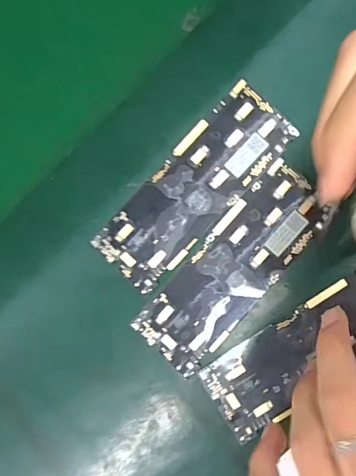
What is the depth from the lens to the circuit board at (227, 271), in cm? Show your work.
Edges: (307, 182), (159, 351)
Actual size across the view: about 12.4 cm
Size in the image = sqrt((307 - 159)^2 + (351 - 182)^2) = 225 px
Focal length: about 420 px
Distance from the camera = focal length * actual size / size in the image = 420 * 12.4 / 225 = 23.1 cm
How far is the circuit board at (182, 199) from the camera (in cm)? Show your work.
Edges: (271, 106), (121, 274)
Actual size across the view: about 12.5 cm
Size in the image = sqrt((271 - 121)^2 + (274 - 106)^2) = 225 px
Distance from the camera = focal length * actual size / size in the image = 420 * 12.5 / 225 = 23.3 cm
